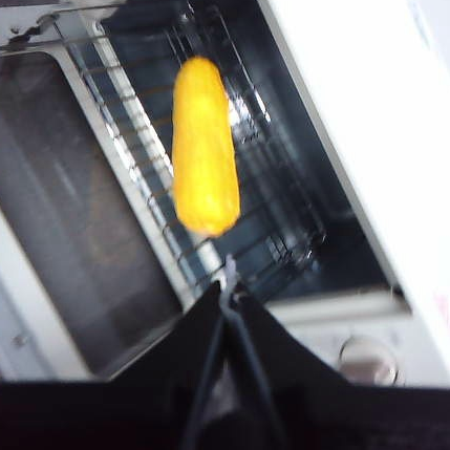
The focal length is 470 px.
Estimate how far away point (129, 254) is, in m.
0.384
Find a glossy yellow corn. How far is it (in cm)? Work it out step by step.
Pixel: (205, 170)
Endpoints: (191, 58), (210, 235)
Size in pixels = √((210 - 191)² + (235 - 58)²) = 178 px
Real size ≈ 12.5 cm
Distance = focal length · real size / size in pixels = 470 · 12.5 / 178 = 33.0 cm
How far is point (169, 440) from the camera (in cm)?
5.5
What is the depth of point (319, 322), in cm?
32.2
